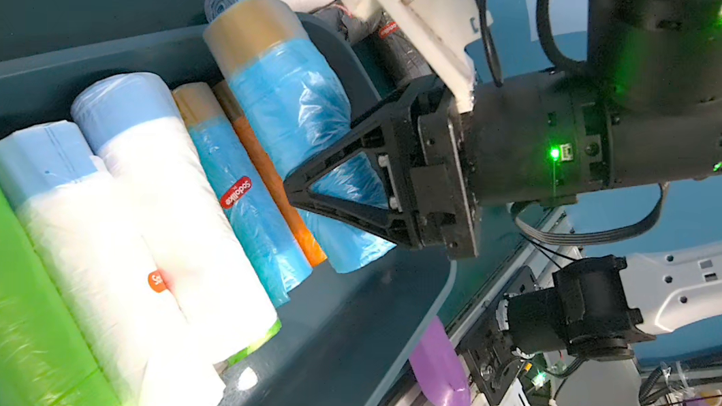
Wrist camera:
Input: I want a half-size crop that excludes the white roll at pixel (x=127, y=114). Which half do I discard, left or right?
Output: Left
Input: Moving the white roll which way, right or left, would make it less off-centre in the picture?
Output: Right
